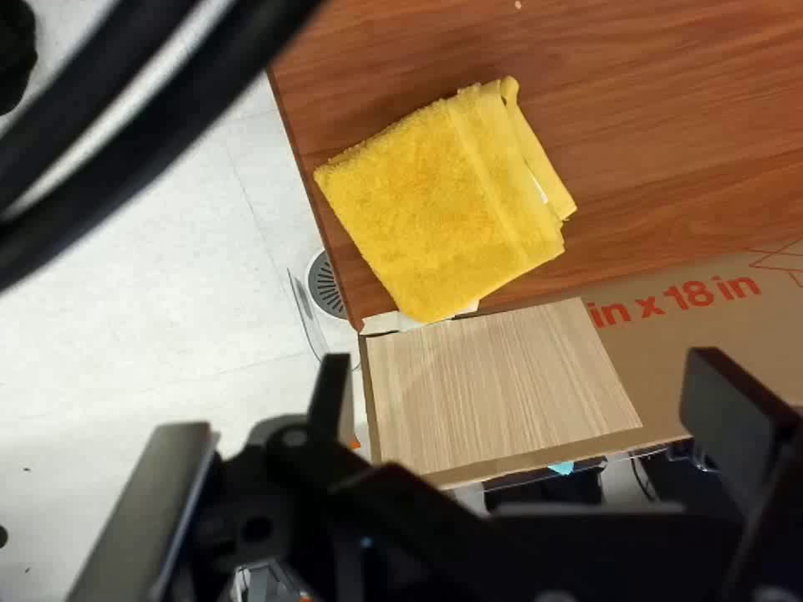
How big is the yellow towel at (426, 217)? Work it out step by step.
Physical size ~ 17.5 cm
Edge pixels: (362, 254), (543, 151)
Apparent size = sqrt((543 - 362)**2 + (254 - 151)**2) = 208 px
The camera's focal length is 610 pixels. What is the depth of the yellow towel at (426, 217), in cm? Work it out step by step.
Depth = focal length * physical size / apparent size = 610 * 17.5 / 208 = 51.3 cm
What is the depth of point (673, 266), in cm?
59.8
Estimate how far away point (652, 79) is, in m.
0.491
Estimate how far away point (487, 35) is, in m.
0.460
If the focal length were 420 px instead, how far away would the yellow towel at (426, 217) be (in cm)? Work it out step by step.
Depth = focal length * physical size / apparent size = 420 * 17.5 / 208 = 35.3 cm
